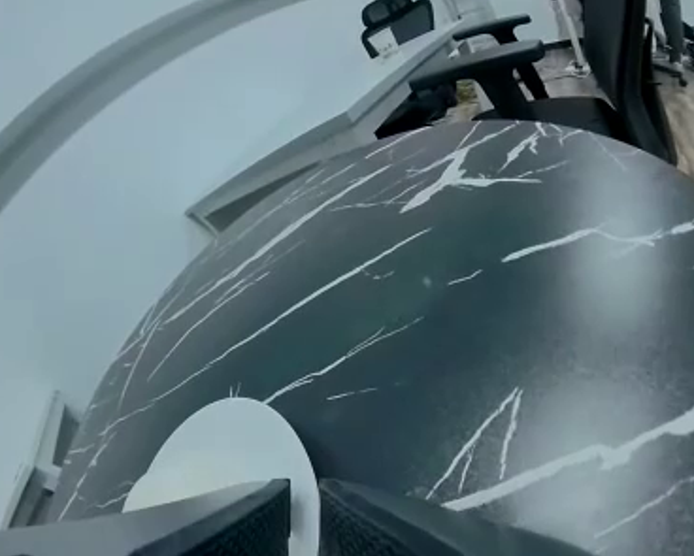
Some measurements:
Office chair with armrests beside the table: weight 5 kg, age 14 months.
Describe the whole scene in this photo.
A dark table with a white marble-like pattern fills most of the view, with a round white object near the bottom between the gripper's dark fingers. Black chairs stand beyond the table, next to a pale wall.
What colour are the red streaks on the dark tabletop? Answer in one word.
White
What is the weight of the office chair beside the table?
5 kg
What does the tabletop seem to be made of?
It seems to be made of dark marble or a surface printed to look like it.
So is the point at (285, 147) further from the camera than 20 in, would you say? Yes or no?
yes
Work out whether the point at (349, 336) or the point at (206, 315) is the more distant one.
the point at (206, 315)
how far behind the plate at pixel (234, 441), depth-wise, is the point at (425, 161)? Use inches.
roughly 5.5 in
